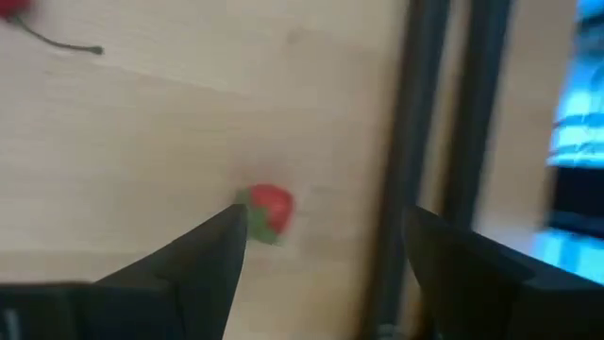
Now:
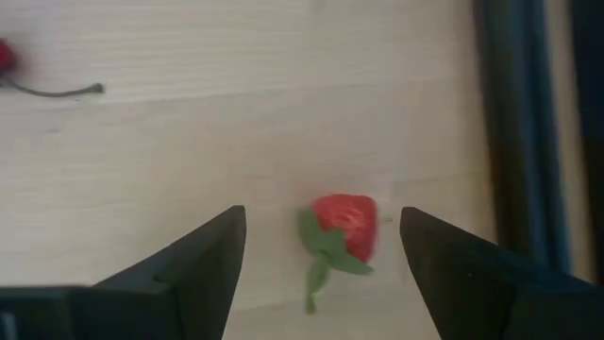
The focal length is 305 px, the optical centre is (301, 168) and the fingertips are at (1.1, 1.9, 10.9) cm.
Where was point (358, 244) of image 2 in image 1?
[275, 223]
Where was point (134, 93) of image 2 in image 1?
[127, 62]
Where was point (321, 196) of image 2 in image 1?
[256, 183]
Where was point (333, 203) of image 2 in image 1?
[264, 189]
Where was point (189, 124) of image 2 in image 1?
[166, 100]
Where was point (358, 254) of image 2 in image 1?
[273, 230]
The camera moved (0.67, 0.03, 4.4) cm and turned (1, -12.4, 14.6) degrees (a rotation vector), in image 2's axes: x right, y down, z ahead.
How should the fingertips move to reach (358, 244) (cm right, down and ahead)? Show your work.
In image 1: (275, 223)
Lens distortion: small
With the camera's turn undone = (275, 223) rotated by (-1, 12.4, -14.6) degrees = (356, 225)
Disparity in y = 225 − 244 = -19 px
Pixels from centre = 225 − 168 = 57 px
Depth = (focal length × move down − pixels from centre × move ahead) ÷ disparity = (305 × 0.03 − 57 × 4.4) ÷ (-19) = (9.15 − 250.8) ÷ (-19) = -241.65 ÷ (-19) = 12.7 cm
Right of the camera = (x − centre x) × depth ÷ focal length = (358 − 301) × 12.7 ÷ 305 = 2.4 cm
Down from the camera = (y − centre y) × depth ÷ focal length = (244 − 168) × 12.7 ÷ 305 = 3.2 cm
From the fingertips = (right, down, depth) − fingertips = (2.4, 3.2, 12.7) − (1.1, 1.9, 10.9) = (1.3, 1.3, 1.8) cm
Between the fingers? no
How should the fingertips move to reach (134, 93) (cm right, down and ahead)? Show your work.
In image 1: (127, 62)
Lens distortion: small
With the camera's turn undone = (127, 62) rotated by (-1, 12.4, -14.6) degrees = (188, 112)
Disparity in x = 188 − 134 = 54 px
Pixels from centre = 188 − 301 = -113 px
Depth = (focal length × move right − pixels from centre × move ahead) ÷ disparity = (305 × 0.67 − (-113) × 4.4) ÷ 54 = (204.35 − (-497.2)) ÷ 54 = 701.55 ÷ 54 = 13.0 cm
Right of the camera = (x − centre x) × depth ÷ focal length = (134 − 301) × 13.0 ÷ 305 = -7.1 cm
Down from the camera = (y − centre y) × depth ÷ focal length = (93 − 168) × 13.0 ÷ 305 = -3.2 cm
From the fingertips = (right, down, depth) − fingertips = (-7.1, -3.2, 13.0) − (1.1, 1.9, 10.9) = (-8.2, -5.1, 2.1) cm
Between the fingers? no
